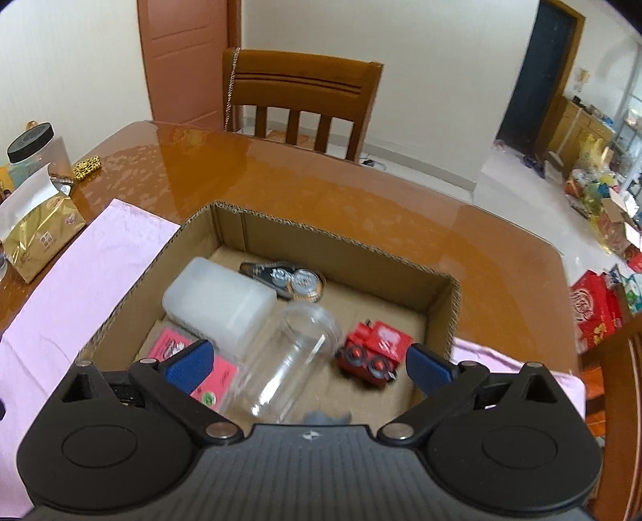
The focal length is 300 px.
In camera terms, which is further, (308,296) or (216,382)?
(308,296)

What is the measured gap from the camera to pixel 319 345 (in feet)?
0.709

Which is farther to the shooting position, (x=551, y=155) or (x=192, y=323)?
(x=551, y=155)

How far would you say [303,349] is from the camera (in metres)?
0.213

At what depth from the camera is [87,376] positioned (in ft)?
0.227

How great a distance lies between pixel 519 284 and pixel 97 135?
1554mm

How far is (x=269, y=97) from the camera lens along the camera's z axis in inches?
25.52

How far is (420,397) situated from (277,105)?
2.318 ft

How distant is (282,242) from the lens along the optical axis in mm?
296

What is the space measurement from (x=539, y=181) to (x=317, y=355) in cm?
314.4

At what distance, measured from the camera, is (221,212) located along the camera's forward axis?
0.954 ft

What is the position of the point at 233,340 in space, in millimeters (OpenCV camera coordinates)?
(-60, 51, 224)

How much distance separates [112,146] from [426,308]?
66.7cm

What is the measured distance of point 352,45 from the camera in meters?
1.427

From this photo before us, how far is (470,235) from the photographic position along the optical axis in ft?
1.313

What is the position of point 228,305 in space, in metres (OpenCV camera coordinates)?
(-0.066, 0.025, 0.234)

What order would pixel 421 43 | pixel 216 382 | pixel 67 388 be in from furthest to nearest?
pixel 421 43 > pixel 216 382 > pixel 67 388

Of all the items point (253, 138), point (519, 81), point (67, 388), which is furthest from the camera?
point (519, 81)

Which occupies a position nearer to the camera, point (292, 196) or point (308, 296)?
point (308, 296)

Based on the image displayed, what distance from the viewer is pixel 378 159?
1.968 meters

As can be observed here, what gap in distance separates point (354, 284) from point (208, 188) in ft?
0.869

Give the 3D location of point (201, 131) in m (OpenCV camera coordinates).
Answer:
(-0.223, -0.292, 0.529)

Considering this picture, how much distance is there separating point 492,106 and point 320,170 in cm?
166.0
